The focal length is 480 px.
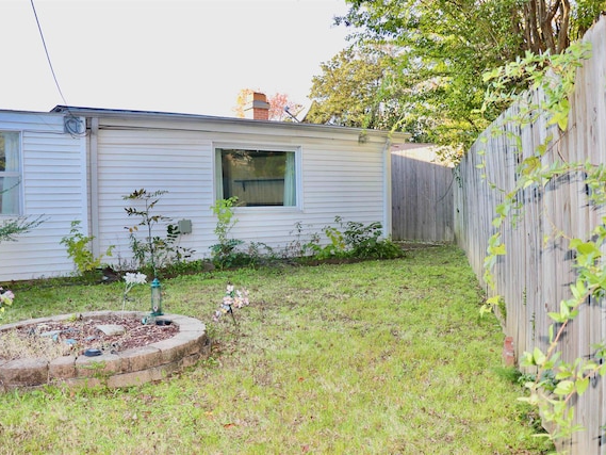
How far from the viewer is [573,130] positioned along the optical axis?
195cm

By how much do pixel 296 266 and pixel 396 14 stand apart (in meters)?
4.84

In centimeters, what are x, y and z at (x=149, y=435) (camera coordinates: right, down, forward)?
(-81, 109, 251)

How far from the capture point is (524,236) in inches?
117

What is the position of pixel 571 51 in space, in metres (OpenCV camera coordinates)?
(1.01, -0.66, 1.83)

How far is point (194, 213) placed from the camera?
334 inches

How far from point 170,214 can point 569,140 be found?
712 centimetres

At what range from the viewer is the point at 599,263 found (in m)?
1.65

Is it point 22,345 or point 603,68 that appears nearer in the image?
point 603,68

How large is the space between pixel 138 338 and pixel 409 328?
230cm

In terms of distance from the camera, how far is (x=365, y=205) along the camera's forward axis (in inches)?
411

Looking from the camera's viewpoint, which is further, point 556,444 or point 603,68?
point 556,444

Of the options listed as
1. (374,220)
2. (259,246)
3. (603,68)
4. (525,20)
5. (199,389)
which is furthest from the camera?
(374,220)

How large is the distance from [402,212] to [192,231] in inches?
261

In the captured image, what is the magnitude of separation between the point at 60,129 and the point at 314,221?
4.84 metres

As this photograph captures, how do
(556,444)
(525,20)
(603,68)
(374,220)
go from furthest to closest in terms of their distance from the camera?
(374,220)
(525,20)
(556,444)
(603,68)

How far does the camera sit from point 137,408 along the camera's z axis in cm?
283

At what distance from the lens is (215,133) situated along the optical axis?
338 inches

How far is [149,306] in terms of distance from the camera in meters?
5.41

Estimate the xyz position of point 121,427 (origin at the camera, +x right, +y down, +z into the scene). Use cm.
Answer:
(-98, 109, 259)

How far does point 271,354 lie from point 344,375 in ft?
2.31

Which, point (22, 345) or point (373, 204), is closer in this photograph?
point (22, 345)

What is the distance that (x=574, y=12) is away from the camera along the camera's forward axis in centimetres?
754
